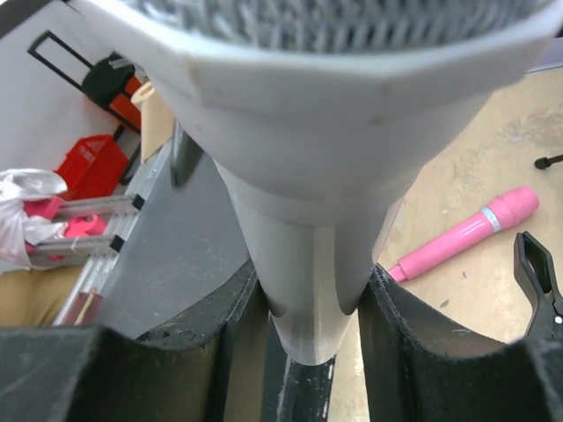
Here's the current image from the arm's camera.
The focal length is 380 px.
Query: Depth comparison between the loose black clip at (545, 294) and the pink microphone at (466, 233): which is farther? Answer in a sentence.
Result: For the loose black clip at (545, 294) versus the pink microphone at (466, 233), the deeper object is the pink microphone.
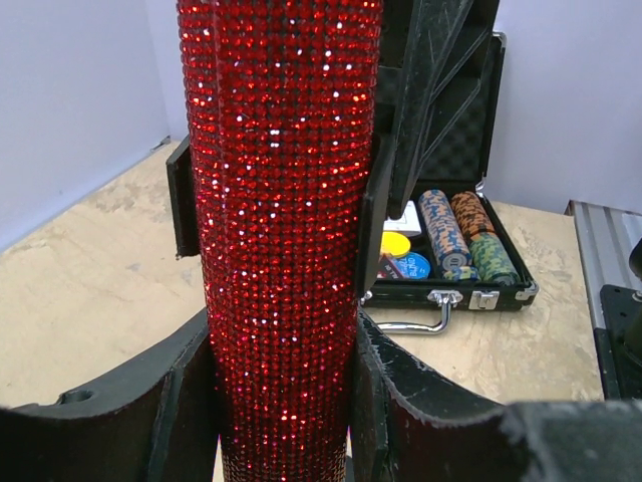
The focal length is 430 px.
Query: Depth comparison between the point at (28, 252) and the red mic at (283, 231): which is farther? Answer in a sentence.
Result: For the point at (28, 252) versus the red mic at (283, 231), the deeper object is the point at (28, 252).
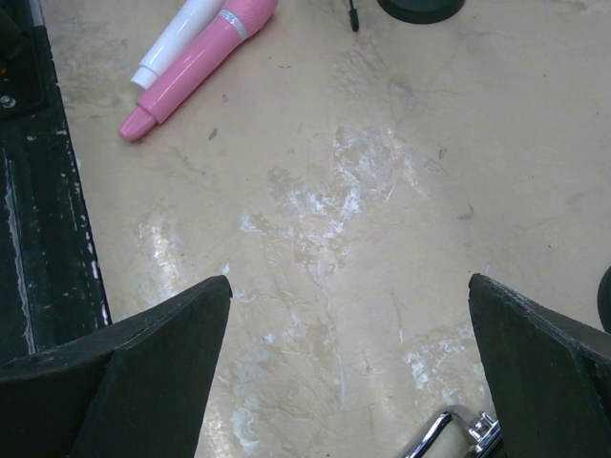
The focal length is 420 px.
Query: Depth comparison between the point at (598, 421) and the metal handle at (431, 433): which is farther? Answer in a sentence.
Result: For the point at (598, 421) versus the metal handle at (431, 433), the deeper object is the metal handle at (431, 433).
